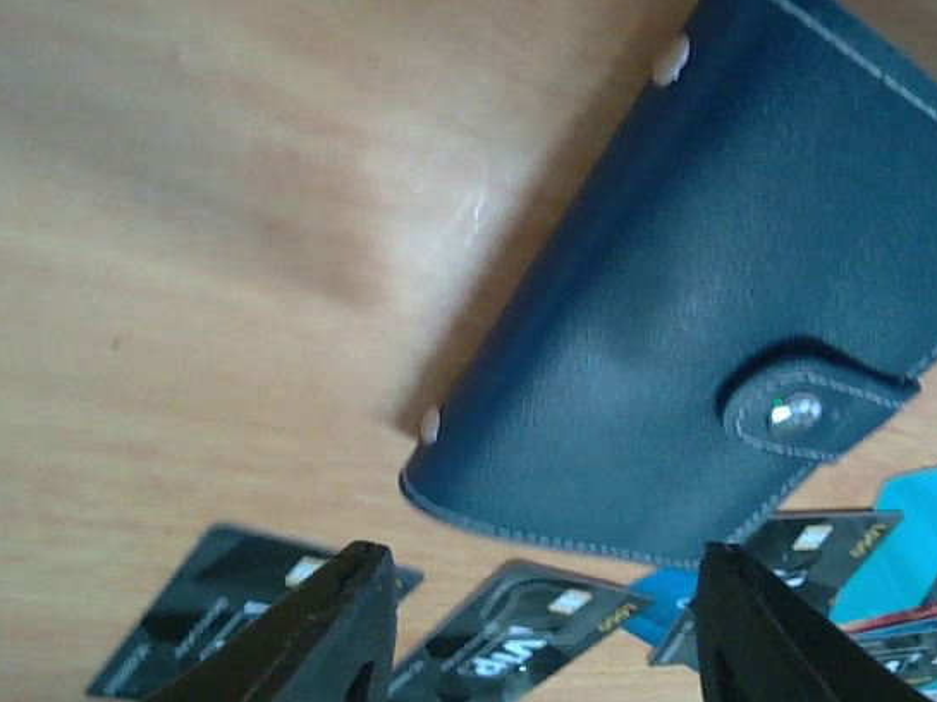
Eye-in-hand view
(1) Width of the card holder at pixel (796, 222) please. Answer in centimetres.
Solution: 10 cm.
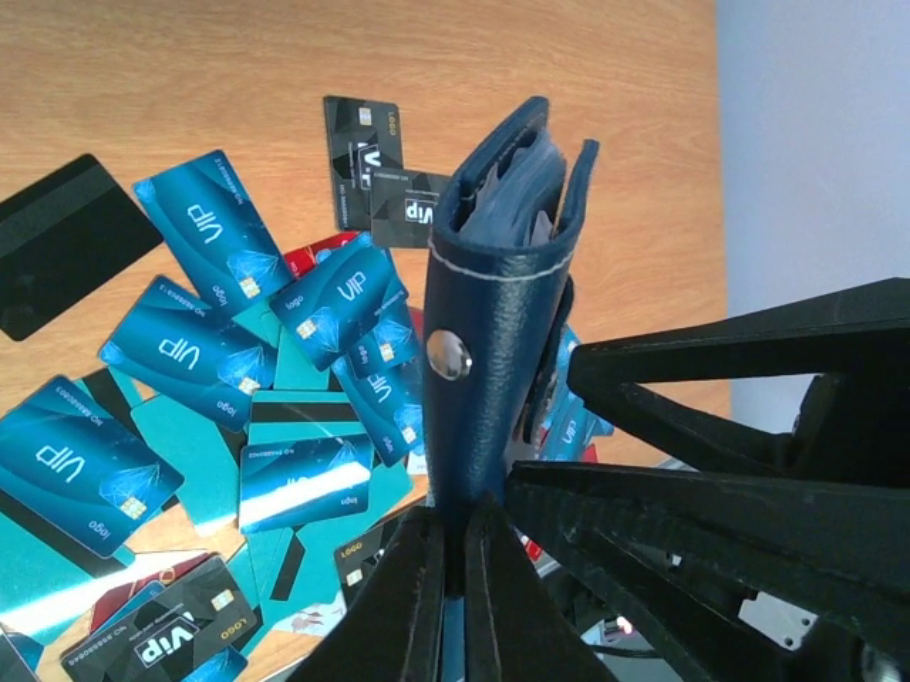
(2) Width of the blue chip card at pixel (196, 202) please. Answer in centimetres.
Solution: 5 cm.
